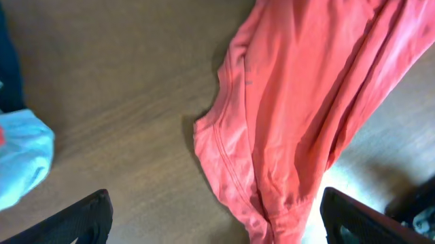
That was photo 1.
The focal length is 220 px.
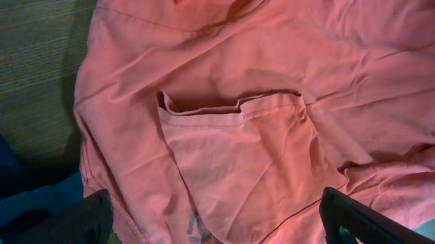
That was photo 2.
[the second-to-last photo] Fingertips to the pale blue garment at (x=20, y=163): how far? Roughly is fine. approx. 9 inches
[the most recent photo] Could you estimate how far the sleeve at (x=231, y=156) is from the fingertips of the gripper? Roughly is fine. approx. 6 inches
